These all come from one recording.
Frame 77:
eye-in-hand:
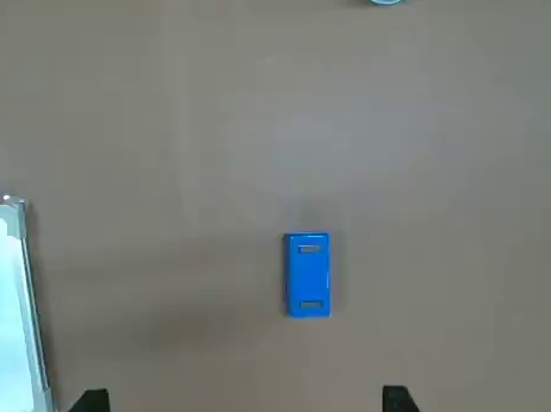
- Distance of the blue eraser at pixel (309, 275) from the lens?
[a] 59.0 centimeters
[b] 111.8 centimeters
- a
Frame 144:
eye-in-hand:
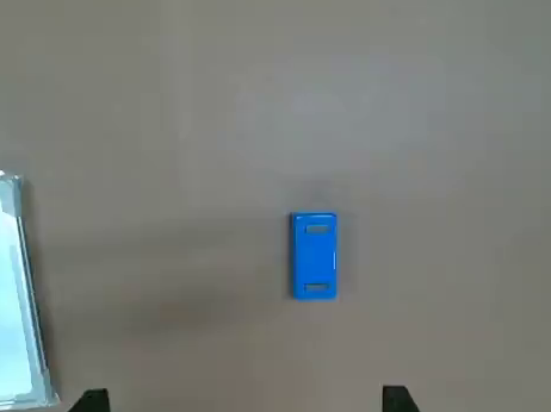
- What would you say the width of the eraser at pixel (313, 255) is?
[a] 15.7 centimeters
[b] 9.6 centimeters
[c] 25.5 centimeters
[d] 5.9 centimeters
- d
